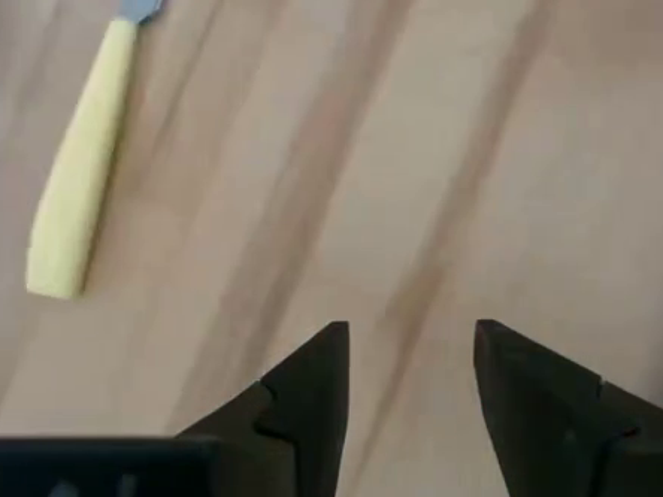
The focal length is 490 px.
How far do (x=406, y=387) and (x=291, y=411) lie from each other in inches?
4.47

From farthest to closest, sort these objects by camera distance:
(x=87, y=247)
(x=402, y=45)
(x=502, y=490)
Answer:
(x=87, y=247) → (x=402, y=45) → (x=502, y=490)

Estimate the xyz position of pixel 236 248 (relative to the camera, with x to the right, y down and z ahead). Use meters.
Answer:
(-0.036, 0.000, 0.189)

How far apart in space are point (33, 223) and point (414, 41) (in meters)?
0.17

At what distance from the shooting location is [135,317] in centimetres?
19.5

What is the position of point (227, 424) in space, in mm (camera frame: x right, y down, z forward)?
(-13, 22, 61)

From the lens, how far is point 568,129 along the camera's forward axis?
16.5cm

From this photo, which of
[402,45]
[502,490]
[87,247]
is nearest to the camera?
[502,490]

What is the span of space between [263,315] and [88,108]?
0.12 m

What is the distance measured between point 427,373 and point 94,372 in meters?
0.13

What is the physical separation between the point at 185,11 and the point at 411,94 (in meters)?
0.10

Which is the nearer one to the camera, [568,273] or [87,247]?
[568,273]

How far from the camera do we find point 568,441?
64 millimetres

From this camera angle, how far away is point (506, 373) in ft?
0.27

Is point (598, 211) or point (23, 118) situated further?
point (23, 118)

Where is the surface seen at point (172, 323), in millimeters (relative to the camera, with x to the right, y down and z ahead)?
(-62, 29, 192)

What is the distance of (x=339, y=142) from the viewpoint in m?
0.18

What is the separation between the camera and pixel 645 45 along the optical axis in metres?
0.16

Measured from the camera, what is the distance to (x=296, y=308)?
18.1cm

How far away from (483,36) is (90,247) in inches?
6.86

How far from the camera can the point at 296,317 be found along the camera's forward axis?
0.594 feet

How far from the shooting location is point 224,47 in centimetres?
19.7
